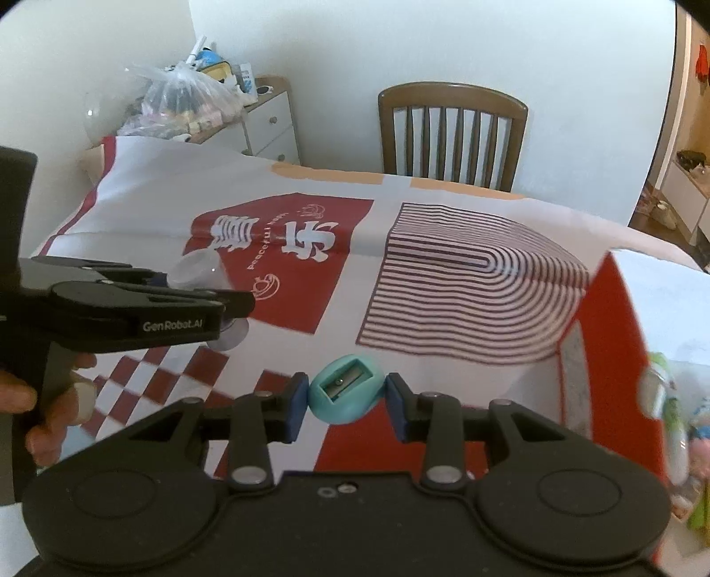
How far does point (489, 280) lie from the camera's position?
289 mm

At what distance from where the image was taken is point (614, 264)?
15.8cm

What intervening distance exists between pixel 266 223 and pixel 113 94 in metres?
0.672

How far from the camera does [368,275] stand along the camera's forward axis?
0.312 meters

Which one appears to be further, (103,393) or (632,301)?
(103,393)

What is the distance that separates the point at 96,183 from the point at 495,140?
3.616 ft

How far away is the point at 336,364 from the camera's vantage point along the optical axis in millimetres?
137

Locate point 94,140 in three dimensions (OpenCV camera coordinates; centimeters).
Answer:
(-62.3, -40.0, 55.3)

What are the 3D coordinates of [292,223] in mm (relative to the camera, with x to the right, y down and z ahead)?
(-63, -89, 356)

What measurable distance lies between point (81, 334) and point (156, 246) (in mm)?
346

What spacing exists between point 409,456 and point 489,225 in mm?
272

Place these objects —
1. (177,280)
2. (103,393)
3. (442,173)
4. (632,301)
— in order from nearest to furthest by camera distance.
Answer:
(632,301) → (177,280) → (103,393) → (442,173)

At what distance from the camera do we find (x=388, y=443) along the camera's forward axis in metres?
0.207

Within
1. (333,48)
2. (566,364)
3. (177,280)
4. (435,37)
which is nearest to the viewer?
(177,280)

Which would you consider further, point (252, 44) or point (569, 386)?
point (252, 44)

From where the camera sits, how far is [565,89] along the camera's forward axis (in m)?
0.661

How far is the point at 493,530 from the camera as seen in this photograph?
41 mm

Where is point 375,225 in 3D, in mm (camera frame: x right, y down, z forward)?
(28, -83, 346)

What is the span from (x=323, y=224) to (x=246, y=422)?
0.970ft

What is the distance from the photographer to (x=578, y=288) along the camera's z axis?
0.887 ft

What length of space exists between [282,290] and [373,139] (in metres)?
0.884

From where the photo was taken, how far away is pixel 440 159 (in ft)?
3.185

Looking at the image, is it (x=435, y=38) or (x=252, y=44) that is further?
(x=252, y=44)
